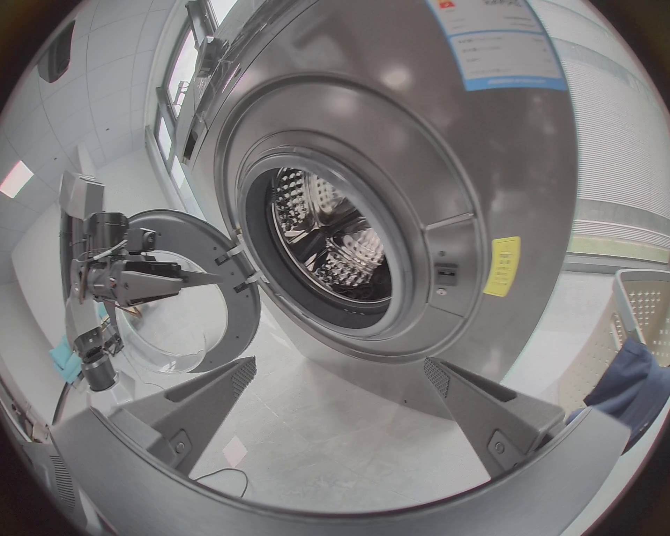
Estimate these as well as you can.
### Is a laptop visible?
no

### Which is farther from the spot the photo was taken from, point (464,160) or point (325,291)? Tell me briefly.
Looks like point (325,291).

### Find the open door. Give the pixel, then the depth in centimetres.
(209,244), 33.2 cm

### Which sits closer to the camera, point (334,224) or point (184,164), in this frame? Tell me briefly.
Point (184,164) is closer.

